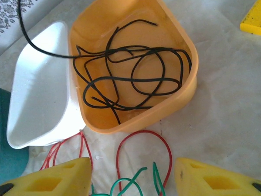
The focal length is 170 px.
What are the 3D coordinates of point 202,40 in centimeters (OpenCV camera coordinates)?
(10.6, -8.4, 25.0)

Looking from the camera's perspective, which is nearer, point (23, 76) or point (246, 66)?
point (246, 66)

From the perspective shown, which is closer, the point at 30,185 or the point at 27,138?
the point at 30,185

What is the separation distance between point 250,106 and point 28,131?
37.5 centimetres

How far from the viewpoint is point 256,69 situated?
0.203 metres

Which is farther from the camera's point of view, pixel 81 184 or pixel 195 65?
pixel 195 65

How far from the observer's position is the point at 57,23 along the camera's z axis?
13.91 inches

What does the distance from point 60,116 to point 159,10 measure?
26.9 centimetres

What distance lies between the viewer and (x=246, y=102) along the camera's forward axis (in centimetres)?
19.7

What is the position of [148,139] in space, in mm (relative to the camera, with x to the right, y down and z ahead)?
(26, 59, 242)

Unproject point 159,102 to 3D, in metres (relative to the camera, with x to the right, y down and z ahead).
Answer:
(0.042, 0.006, 0.249)

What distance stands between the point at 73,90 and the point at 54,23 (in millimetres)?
184

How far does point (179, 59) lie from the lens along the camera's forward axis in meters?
0.247

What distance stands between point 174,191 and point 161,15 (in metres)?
0.242

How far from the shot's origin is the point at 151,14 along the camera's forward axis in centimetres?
31.0

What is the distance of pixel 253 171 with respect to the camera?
0.568ft

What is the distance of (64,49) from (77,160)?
38.3 cm

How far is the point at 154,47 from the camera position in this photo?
0.935 feet

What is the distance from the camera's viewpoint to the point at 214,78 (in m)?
0.225

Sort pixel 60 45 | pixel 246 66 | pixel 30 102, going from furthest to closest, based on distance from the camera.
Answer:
1. pixel 60 45
2. pixel 30 102
3. pixel 246 66

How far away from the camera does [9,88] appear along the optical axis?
0.514 metres

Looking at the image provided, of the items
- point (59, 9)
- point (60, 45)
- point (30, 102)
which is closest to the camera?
point (30, 102)

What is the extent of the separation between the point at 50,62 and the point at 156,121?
0.333 metres
